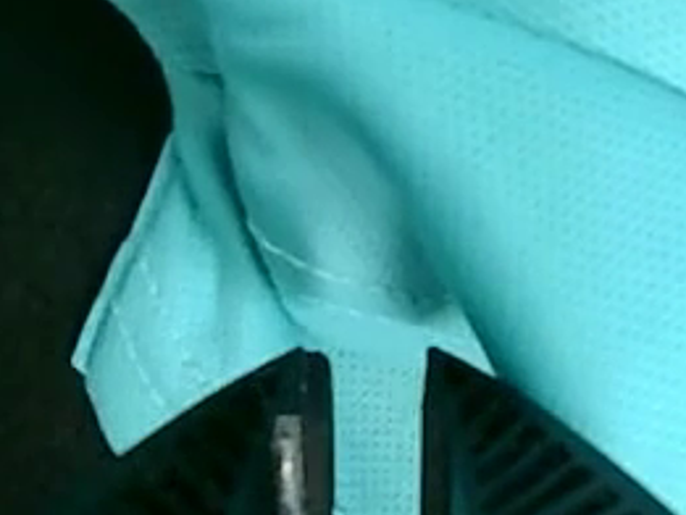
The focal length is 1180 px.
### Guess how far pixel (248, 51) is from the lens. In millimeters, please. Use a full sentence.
Pixel (248, 51) sits 130 mm from the camera.

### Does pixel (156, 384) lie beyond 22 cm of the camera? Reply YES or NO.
NO.

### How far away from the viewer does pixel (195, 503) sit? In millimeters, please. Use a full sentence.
The camera is separated from pixel (195, 503) by 105 mm.

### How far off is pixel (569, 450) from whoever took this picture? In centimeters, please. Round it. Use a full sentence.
The range from the camera to pixel (569, 450) is 11 cm.

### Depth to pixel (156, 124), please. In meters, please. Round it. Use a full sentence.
The distance between the lens and pixel (156, 124) is 0.14 m.

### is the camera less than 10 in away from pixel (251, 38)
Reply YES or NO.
YES.

